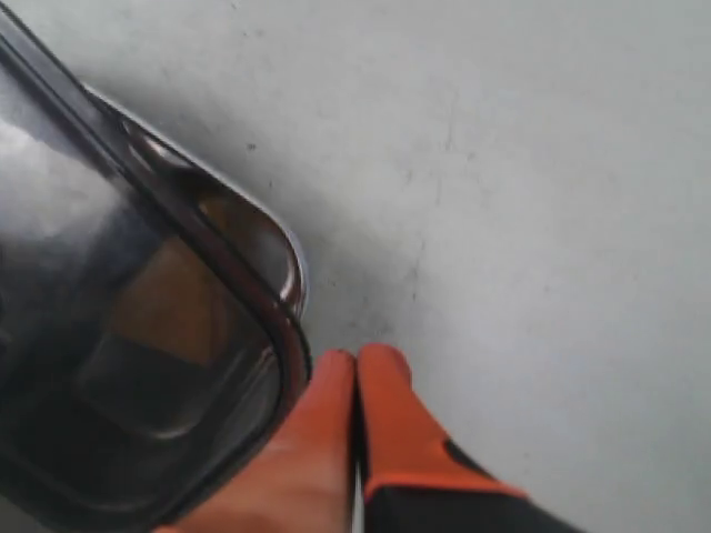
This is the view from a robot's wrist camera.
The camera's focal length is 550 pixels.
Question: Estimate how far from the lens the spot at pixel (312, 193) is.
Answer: 26.1 cm

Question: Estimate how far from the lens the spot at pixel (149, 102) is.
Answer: 26.5 cm

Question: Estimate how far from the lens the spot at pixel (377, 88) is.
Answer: 25.8 cm

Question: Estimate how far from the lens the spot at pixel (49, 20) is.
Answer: 26.7 cm

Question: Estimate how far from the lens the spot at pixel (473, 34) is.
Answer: 25.5 cm

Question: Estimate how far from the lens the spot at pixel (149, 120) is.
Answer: 26.5 cm

